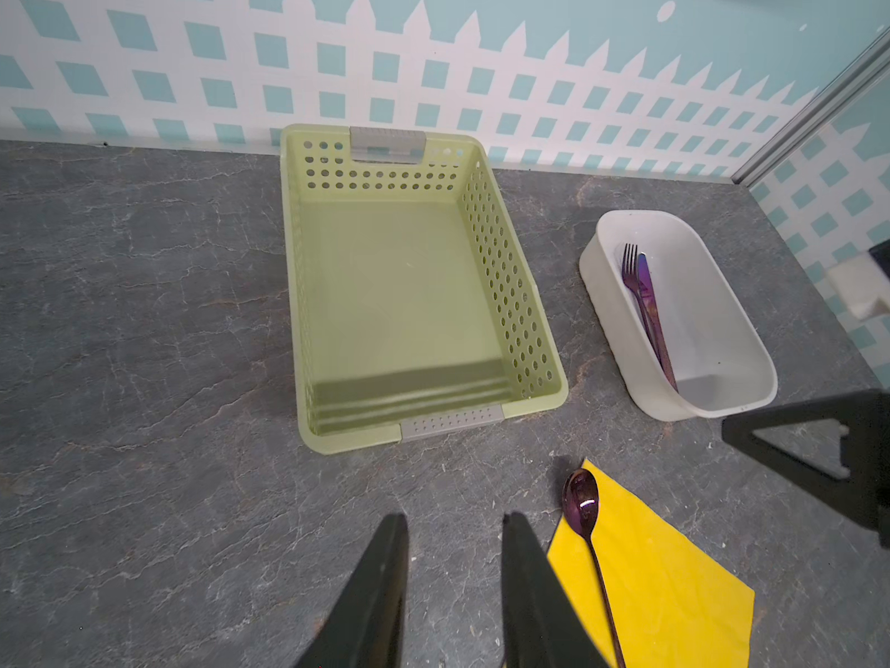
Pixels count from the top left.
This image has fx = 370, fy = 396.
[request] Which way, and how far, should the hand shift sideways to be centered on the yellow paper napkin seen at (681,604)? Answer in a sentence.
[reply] The left/right displacement of the yellow paper napkin seen at (681,604) relative to the tool tip is 8.2 inches right.
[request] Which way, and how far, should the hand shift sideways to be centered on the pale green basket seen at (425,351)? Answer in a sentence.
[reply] The left/right displacement of the pale green basket seen at (425,351) relative to the tool tip is 0.9 inches left.
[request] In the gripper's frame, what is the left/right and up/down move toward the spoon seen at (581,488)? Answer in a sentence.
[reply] To line the gripper up with the spoon seen at (581,488) in its own frame, it should move 4.7 inches right and 7.5 inches down.
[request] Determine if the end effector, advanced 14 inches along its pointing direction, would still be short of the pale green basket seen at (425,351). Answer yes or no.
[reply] no
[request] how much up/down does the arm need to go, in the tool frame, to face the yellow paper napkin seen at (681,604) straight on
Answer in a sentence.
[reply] Looking through the wrist camera, the vertical separation between the gripper's forward line and the yellow paper napkin seen at (681,604) is 10.9 inches down.
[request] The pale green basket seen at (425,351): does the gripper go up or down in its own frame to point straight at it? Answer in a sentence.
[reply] To aim directly at the pale green basket seen at (425,351), the end effector must shift, in its own frame, down.
